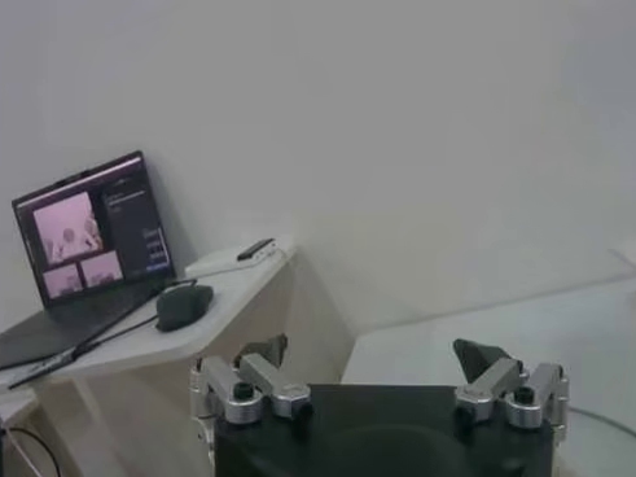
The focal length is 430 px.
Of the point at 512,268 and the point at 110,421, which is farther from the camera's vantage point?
the point at 110,421

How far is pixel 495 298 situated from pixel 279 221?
414 mm

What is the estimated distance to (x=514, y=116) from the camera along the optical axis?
63.5cm

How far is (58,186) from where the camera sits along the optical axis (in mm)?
923

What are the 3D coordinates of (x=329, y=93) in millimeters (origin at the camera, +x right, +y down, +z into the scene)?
(21, -241, 715)

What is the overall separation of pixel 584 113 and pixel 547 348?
352 mm

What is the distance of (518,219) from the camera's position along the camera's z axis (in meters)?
0.674

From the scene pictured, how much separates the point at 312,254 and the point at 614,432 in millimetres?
532

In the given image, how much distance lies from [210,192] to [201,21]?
29.7 centimetres

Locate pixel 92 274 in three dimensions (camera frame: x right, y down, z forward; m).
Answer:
(-0.465, 0.074, 0.923)

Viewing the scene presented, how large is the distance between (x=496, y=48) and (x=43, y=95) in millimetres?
856

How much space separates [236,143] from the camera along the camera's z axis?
0.792 m

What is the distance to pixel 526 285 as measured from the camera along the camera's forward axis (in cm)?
69.8

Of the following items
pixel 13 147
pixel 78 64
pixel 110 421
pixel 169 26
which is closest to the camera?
pixel 169 26

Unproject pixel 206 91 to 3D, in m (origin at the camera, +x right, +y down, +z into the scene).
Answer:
(-0.197, -0.263, 0.782)

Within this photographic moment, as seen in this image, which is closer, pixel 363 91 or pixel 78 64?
pixel 363 91

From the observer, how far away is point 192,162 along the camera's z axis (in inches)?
32.70

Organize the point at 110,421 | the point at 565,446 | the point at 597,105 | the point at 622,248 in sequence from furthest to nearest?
the point at 110,421 > the point at 597,105 > the point at 565,446 > the point at 622,248

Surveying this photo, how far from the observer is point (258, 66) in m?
0.741

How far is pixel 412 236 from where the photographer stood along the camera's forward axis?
0.736 m

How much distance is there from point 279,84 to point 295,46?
69 millimetres

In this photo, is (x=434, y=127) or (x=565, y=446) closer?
(x=565, y=446)

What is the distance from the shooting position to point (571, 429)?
0.432m
